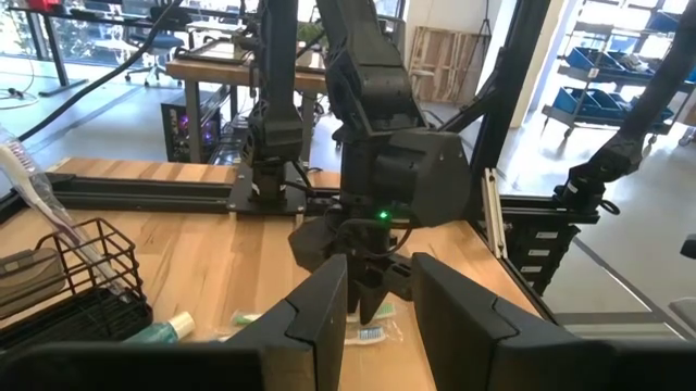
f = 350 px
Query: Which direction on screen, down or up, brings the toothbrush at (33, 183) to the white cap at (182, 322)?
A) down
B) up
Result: A) down
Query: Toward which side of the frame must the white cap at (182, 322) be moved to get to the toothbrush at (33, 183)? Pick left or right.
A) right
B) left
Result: B) left
